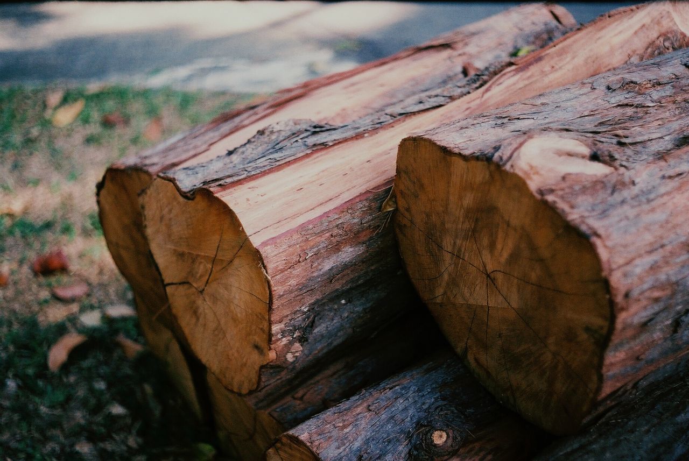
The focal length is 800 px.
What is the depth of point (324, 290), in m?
0.972
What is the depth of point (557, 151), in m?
0.804
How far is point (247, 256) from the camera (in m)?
0.924
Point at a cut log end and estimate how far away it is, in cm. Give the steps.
Location: (505, 281)
Edge pixels: (418, 138), (583, 415)
Span in pixels = √((583 - 418)² + (415 - 138)²) = 322 px
Physical span ≈ 34.0 cm
Distance from the camera = focal length · physical span / span in pixels = 800 · 34.0 / 322 = 84.5 cm
